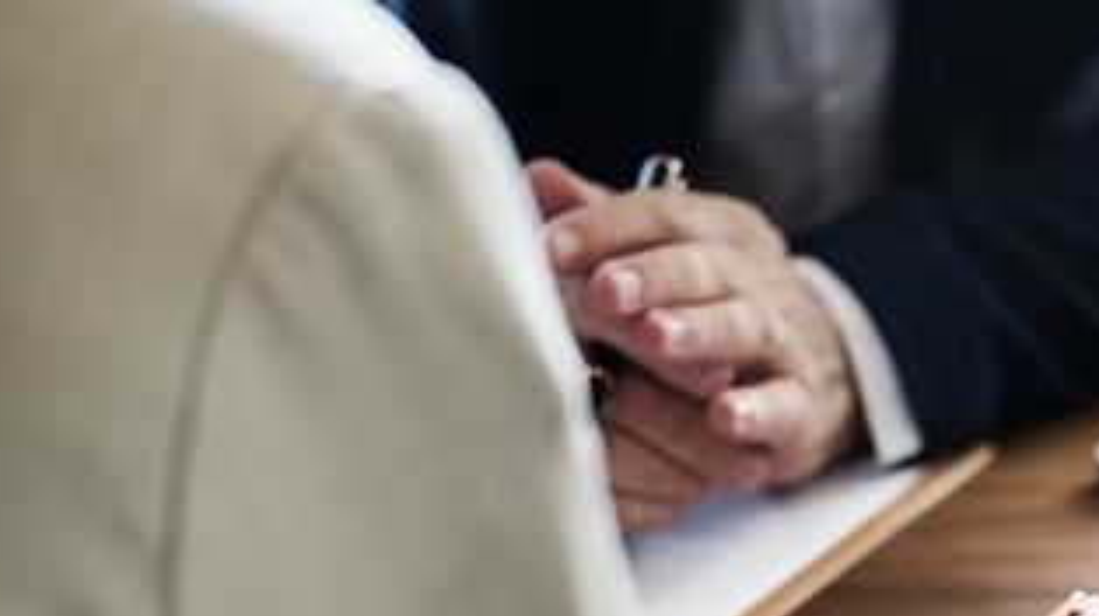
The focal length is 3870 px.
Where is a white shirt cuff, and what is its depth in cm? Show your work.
Position in the image: (866, 365)
Edges: (813, 260), (908, 460)
Size in pixels = sqrt((908 - 813)^2 + (460 - 260)^2) = 221 px
True size ≈ 9.8 cm
Depth = focal length * true size / size in pixels = 3870 * 9.8 / 221 = 171.6 cm
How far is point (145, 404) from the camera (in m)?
1.011
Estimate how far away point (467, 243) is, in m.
1.018
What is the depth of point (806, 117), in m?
1.955
